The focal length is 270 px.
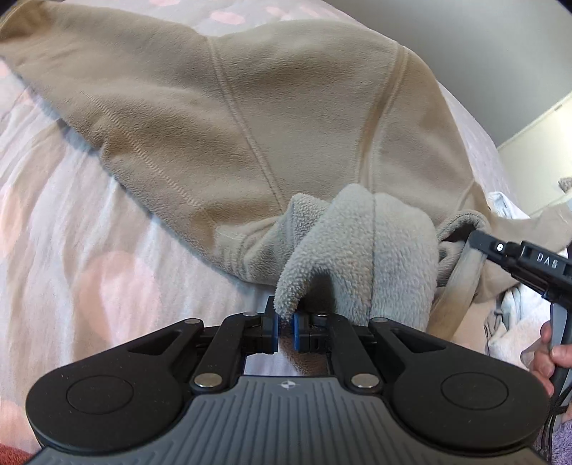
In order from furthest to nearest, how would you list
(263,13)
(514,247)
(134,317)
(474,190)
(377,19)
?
(377,19), (263,13), (474,190), (514,247), (134,317)

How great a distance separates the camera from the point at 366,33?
0.863ft

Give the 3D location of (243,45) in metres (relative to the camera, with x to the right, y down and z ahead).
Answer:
(-0.052, -0.223, 0.243)

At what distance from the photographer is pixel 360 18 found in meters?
1.263

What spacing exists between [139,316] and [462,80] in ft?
7.474

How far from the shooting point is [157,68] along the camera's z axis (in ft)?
0.778

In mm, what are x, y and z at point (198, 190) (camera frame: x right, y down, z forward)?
(-78, -43, 218)

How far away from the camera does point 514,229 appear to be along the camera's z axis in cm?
46.2

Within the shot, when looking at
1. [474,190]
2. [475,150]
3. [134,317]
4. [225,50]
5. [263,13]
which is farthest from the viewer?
[475,150]

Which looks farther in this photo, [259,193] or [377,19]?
[377,19]

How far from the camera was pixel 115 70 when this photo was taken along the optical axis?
23.0cm

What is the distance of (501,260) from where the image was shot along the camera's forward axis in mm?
209

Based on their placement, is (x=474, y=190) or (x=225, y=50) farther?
(x=474, y=190)

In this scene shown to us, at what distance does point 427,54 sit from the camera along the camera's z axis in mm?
1354

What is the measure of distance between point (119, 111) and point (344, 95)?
246 mm

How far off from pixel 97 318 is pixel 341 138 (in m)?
0.298

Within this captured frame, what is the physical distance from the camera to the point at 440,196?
0.311m

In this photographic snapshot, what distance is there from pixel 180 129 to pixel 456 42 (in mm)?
2046

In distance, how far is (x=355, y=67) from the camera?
267 millimetres

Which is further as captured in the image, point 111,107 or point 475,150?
point 475,150

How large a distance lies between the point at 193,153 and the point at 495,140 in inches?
103.14

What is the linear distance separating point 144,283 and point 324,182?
0.198m

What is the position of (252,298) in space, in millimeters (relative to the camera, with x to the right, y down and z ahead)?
(-30, 49, 219)
